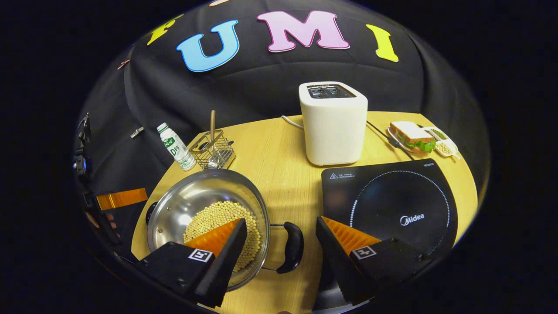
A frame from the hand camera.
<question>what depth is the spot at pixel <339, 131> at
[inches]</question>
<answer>Looks like 8.7 inches.</answer>
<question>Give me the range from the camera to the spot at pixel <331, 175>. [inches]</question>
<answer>That's 8.3 inches.</answer>
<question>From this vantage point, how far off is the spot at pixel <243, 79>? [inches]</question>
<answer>19.0 inches from the camera.</answer>
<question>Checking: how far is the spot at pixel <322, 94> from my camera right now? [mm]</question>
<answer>It's about 242 millimetres away.</answer>
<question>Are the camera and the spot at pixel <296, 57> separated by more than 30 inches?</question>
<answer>no</answer>
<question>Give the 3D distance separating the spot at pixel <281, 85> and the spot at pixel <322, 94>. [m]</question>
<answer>It comes to 0.348 metres.</answer>
